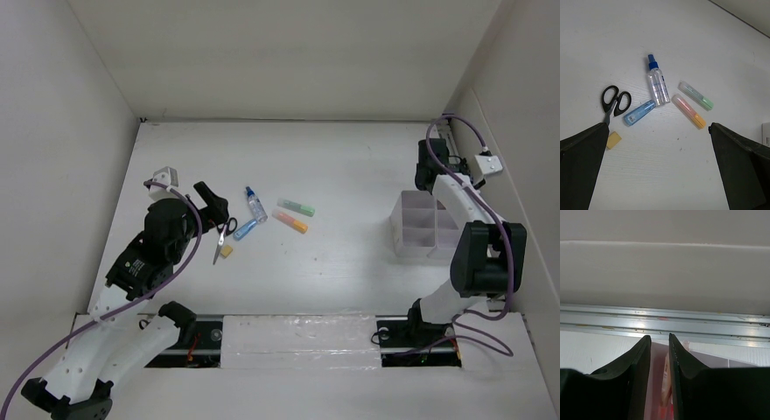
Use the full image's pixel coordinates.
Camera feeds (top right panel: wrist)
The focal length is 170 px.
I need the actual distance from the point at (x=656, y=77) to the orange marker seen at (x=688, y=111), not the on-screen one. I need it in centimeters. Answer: About 12.3 cm, straight-line.
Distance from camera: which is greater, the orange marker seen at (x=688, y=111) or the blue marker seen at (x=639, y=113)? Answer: That would be the orange marker.
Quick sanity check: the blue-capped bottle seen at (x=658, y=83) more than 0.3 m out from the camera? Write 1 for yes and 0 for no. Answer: 1
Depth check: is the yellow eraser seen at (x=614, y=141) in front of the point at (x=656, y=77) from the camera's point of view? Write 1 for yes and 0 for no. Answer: 1
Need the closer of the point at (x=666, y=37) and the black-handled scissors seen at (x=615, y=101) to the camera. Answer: The black-handled scissors seen at (x=615, y=101) is nearer the lens.
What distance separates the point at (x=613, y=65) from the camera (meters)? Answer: Approximately 0.390 m.
